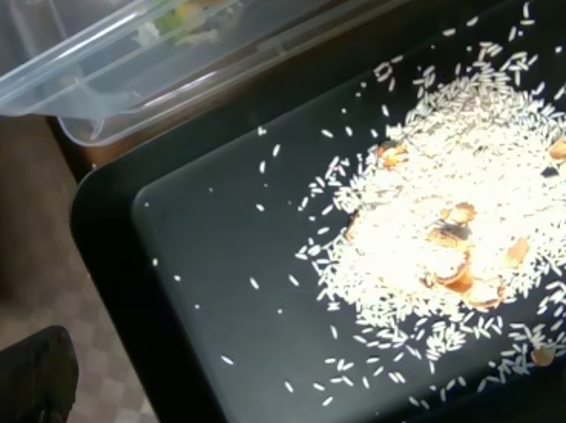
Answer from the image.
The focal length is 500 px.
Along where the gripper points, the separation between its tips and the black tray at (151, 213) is 162 mm.
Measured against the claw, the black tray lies left.
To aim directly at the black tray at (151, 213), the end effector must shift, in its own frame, down.
